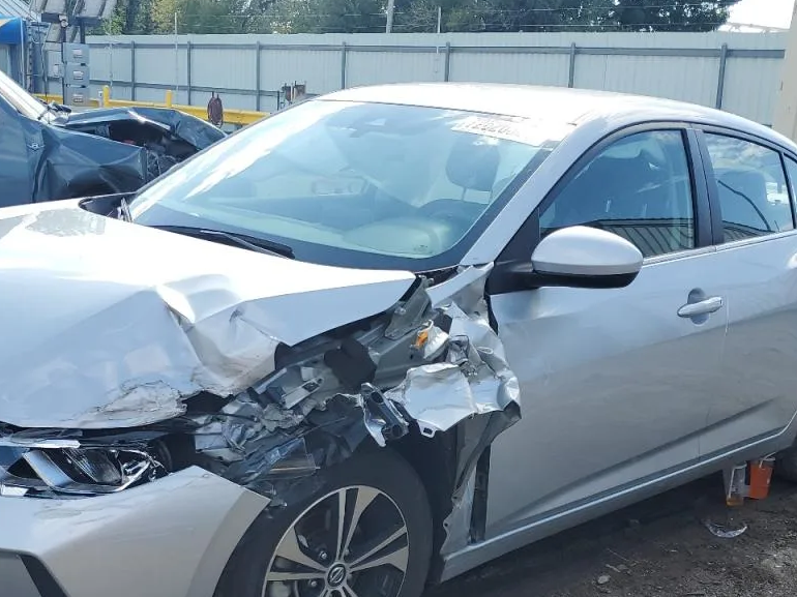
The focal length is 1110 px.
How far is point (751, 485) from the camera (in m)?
4.95
